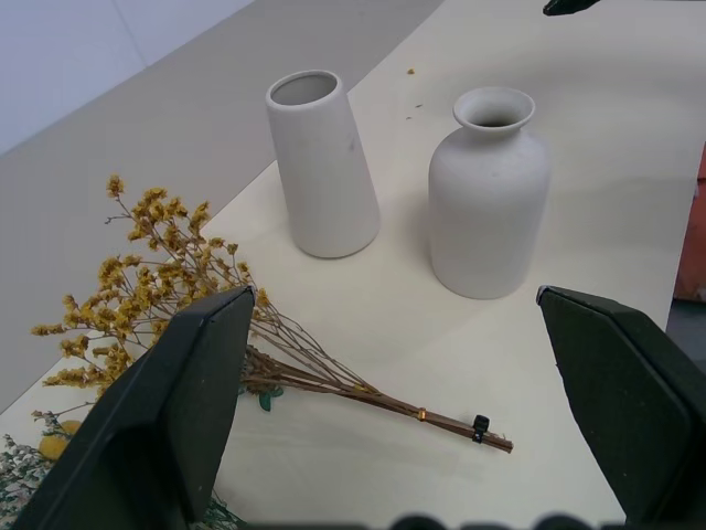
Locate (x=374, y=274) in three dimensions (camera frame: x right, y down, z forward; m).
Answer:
(0.017, 0.006, 0.361)

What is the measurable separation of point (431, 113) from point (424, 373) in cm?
32.0

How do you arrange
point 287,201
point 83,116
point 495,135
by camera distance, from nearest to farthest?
point 495,135
point 287,201
point 83,116

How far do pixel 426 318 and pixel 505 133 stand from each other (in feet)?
0.469

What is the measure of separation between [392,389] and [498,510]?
0.093m

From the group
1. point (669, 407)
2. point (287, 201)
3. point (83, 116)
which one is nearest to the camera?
point (669, 407)

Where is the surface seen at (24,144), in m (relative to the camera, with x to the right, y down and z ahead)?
(-0.462, -0.173, 0.603)

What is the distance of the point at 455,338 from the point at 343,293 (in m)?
0.096

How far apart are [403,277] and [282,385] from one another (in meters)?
0.127

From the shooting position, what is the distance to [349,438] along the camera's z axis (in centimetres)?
27.5

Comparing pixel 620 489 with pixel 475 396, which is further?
pixel 475 396

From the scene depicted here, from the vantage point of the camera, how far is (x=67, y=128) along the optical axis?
24.12 inches

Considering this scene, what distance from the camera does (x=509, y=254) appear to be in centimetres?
29.4

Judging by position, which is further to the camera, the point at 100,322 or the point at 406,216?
the point at 406,216

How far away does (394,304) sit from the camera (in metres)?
0.337

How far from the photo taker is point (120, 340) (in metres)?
0.276

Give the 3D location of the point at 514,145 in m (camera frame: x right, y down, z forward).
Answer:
(0.092, -0.069, 0.247)

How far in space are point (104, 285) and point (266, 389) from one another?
0.393ft

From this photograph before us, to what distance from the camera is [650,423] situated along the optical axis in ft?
0.218

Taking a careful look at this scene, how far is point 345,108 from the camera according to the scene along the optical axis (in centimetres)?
30.5

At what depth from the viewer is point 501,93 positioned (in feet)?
0.850

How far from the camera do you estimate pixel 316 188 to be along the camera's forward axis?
1.056 feet

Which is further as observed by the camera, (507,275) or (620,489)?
(507,275)
